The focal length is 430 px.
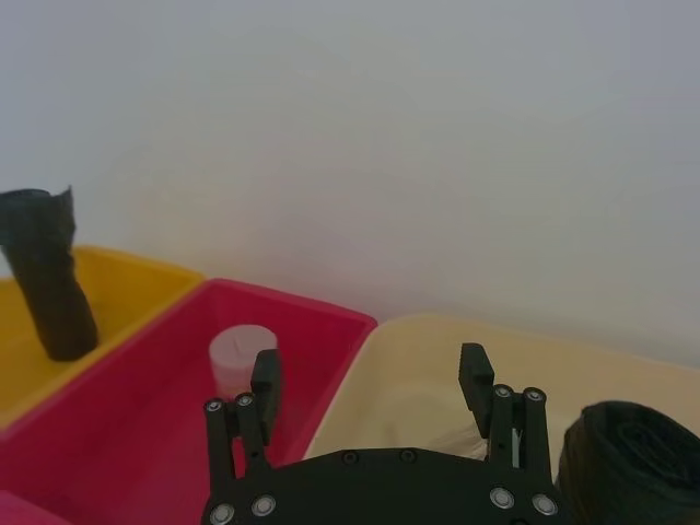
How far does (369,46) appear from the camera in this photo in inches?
14.19

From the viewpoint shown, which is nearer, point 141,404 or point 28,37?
point 141,404

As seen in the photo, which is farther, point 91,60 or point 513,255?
point 91,60

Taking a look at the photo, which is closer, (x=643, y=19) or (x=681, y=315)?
(x=643, y=19)

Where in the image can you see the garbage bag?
(629,465)

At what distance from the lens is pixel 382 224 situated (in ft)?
1.406

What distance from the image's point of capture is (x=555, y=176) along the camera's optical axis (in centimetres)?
35.7

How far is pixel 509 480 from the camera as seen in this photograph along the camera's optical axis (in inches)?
4.01

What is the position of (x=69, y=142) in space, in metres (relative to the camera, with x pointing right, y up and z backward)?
(-0.343, 0.145, -0.522)

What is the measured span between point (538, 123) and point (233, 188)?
307mm

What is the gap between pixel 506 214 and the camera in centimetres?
38.3

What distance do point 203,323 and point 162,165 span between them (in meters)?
0.196

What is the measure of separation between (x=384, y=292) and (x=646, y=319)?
0.243 metres

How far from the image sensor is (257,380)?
153 mm

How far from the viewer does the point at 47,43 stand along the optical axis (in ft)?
1.541

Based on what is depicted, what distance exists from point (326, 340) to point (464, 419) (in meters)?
0.139

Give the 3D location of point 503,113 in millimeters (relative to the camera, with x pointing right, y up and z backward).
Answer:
(124, 121, -349)

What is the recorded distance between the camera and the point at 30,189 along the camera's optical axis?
0.368m
